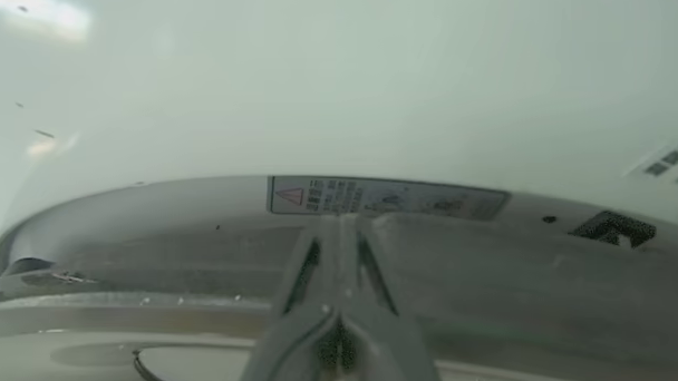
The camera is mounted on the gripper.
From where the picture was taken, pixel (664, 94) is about 13 centimetres away.
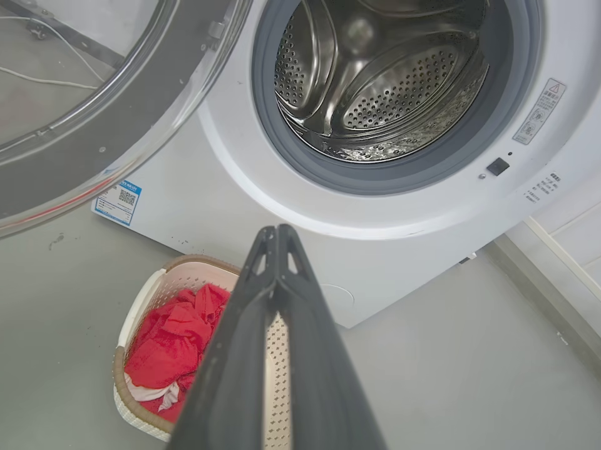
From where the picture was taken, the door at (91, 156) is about 25 centimetres away.
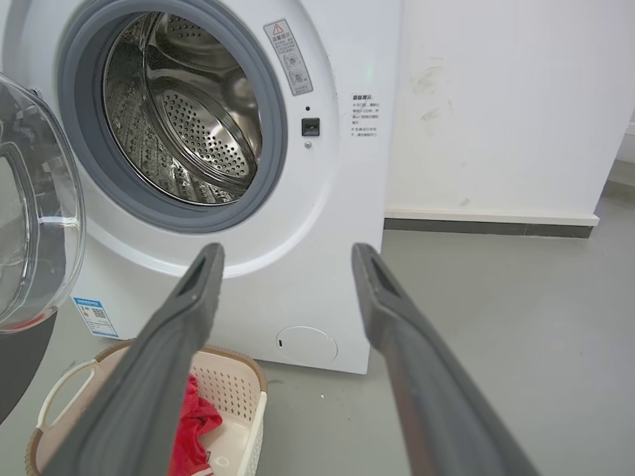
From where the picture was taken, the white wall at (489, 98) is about 90 centimetres away.
